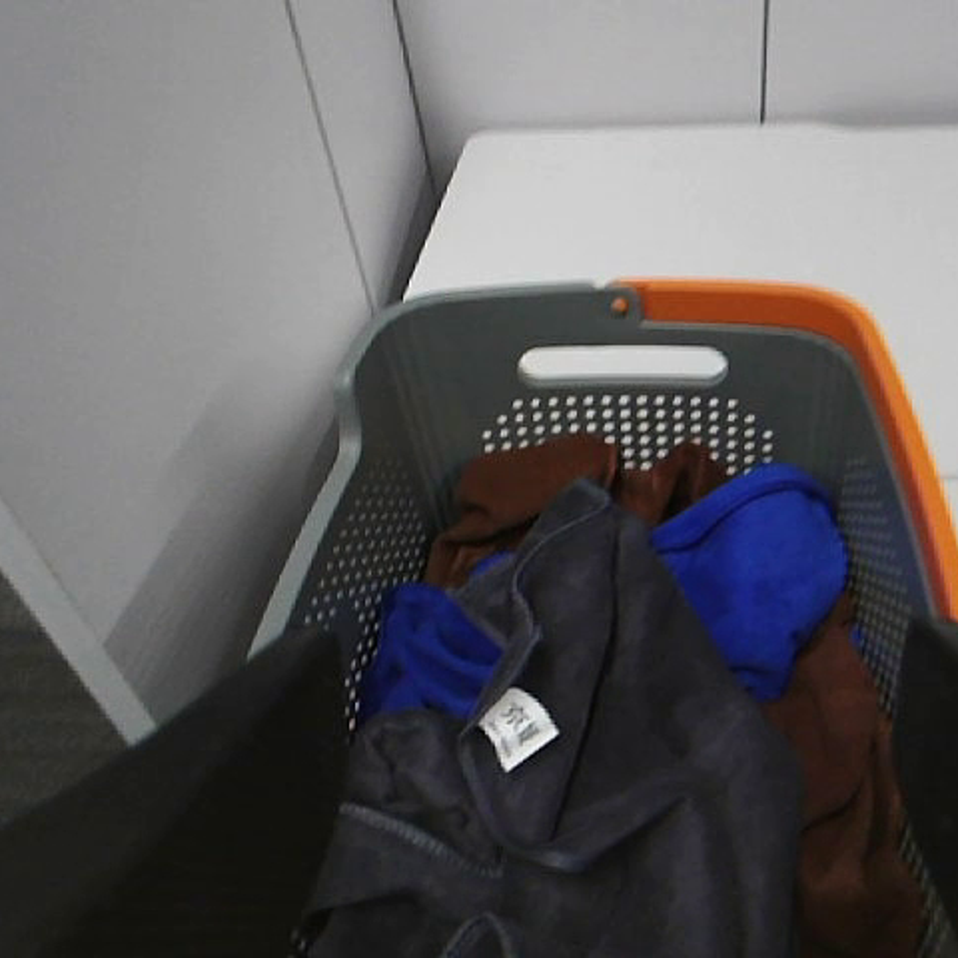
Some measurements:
Along the camera's depth axis, the brown cloth seen at x=521, y=489 relative to the towel seen at x=641, y=819 is farther.
For the brown cloth seen at x=521, y=489 to line up with the gripper, a person would need to move it in this view to the right.
The blue cloth seen at x=751, y=559, when compared with the brown cloth seen at x=521, y=489 in the photo, sits on the right.
In image terms, the vertical direction the blue cloth seen at x=751, y=559 must move to reach the towel seen at x=641, y=819 is down.
